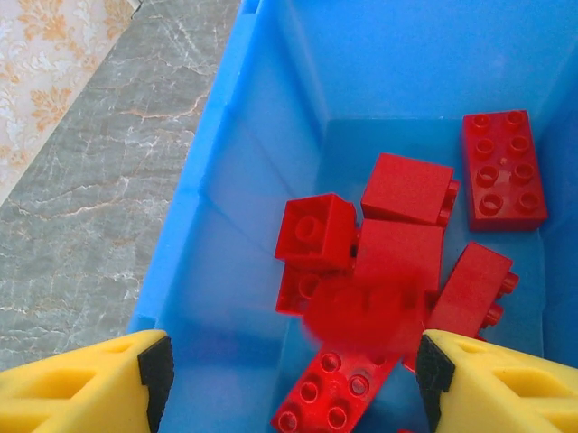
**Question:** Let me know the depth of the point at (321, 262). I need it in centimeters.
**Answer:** 16.5 centimeters

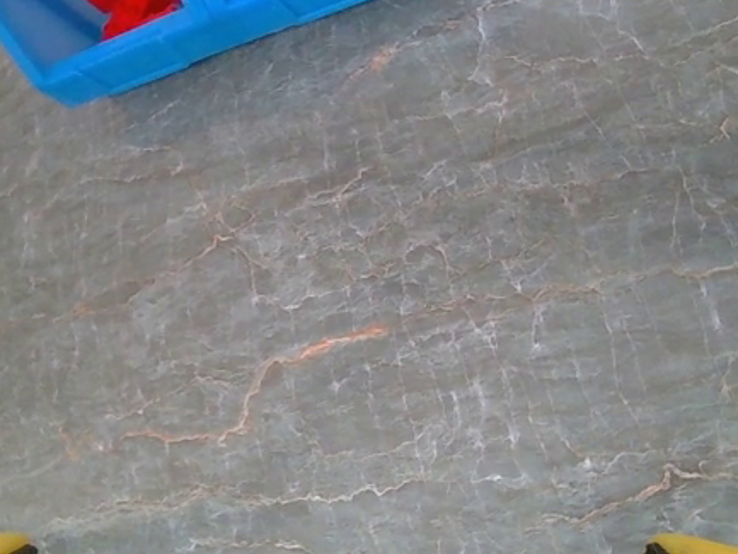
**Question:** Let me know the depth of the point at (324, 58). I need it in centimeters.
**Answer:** 43.1 centimeters

